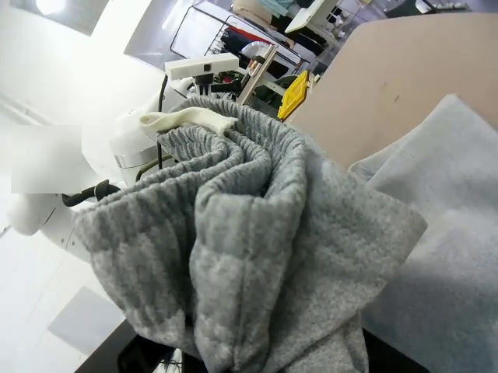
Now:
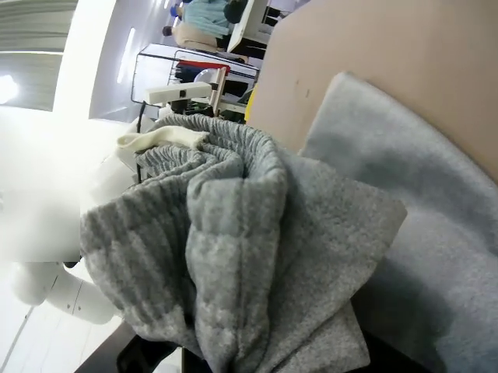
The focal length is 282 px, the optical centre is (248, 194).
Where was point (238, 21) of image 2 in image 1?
[306, 7]
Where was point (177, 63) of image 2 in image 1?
[226, 27]
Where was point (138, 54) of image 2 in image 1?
[191, 7]
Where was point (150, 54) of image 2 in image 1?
[203, 10]
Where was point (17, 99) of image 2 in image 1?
[60, 15]
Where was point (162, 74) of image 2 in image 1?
[208, 33]
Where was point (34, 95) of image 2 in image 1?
[78, 16]
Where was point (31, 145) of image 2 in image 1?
[59, 64]
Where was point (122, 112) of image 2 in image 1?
[157, 57]
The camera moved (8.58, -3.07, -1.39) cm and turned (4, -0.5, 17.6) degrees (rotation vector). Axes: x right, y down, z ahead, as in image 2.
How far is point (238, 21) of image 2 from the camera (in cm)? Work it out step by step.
Same point in image 1: (306, 7)
Lens distortion: too large to triangulate
Depth by eye ~ 162.5 cm
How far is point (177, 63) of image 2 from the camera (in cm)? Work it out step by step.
Same point in image 1: (226, 27)
Lens distortion: too large to triangulate
Depth by eye ~ 394.4 cm
